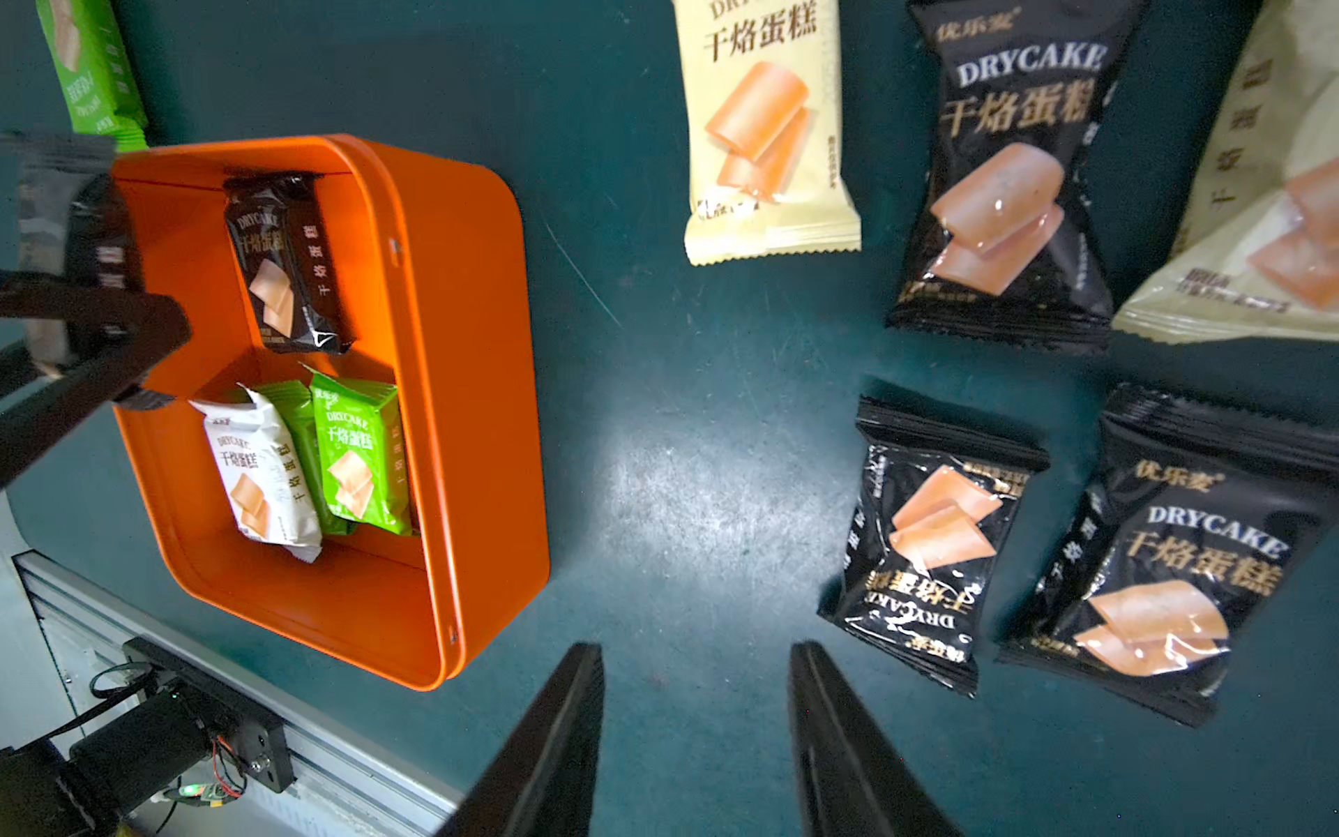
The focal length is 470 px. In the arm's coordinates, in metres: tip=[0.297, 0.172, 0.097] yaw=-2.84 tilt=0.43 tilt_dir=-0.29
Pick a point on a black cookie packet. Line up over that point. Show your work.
Black cookie packet: at (946, 475)
Spot straight below the gripper: (778, 502)
Error right in the image ≈ 0.051 m
Error up in the image ≈ 0.022 m
Image right, in the arm's axes = (cos(yaw), sin(yaw)) = (cos(-2.84), sin(-2.84)) = (-0.955, -0.297)
Image up, in the arm's axes = (-sin(yaw), cos(yaw)) = (0.297, -0.955)
Move = error right × image right + error up × image up = 0.051 × (-0.955, -0.297) + 0.022 × (0.297, -0.955) = (-0.042, -0.036) m
Target = tip + move = (0.297, 0.172) + (-0.042, -0.036) = (0.255, 0.136) m
Distance to move = √((-0.042)² + (-0.036)²) = 0.055 m
Already lined up (within 0.02 m)? 0.055 ≥ 0.02, so no
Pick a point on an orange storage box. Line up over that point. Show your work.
Orange storage box: at (402, 605)
Spot straight below the gripper: (778, 502)
Error right in the image ≈ -0.174 m
Error up in the image ≈ -0.070 m
Image right, in the arm's axes = (cos(yaw), sin(yaw)) = (cos(-2.84), sin(-2.84)) = (-0.955, -0.297)
Image up, in the arm's axes = (-sin(yaw), cos(yaw)) = (0.297, -0.955)
Move = error right × image right + error up × image up = -0.174 × (-0.955, -0.297) + (-0.070) × (0.297, -0.955) = (0.145, 0.119) m
Target = tip + move = (0.297, 0.172) + (0.145, 0.119) = (0.442, 0.291) m
Distance to move = √(0.145² + 0.119²) = 0.188 m
Already lined up (within 0.02 m)? 0.188 ≥ 0.02, so no
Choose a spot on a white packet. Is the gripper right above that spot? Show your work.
White packet: at (244, 428)
Spot straight below the gripper: (778, 502)
Error right in the image ≈ -0.249 m
Error up in the image ≈ 0.010 m
Image right, in the arm's axes = (cos(yaw), sin(yaw)) = (cos(-2.84), sin(-2.84)) = (-0.955, -0.297)
Image up, in the arm's axes = (-sin(yaw), cos(yaw)) = (0.297, -0.955)
Move = error right × image right + error up × image up = -0.249 × (-0.955, -0.297) + 0.010 × (0.297, -0.955) = (0.241, 0.064) m
Target = tip + move = (0.297, 0.172) + (0.241, 0.064) = (0.538, 0.236) m
Distance to move = √(0.241² + 0.064²) = 0.249 m
Lined up (within 0.02 m)? 0.249 ≥ 0.02, so no
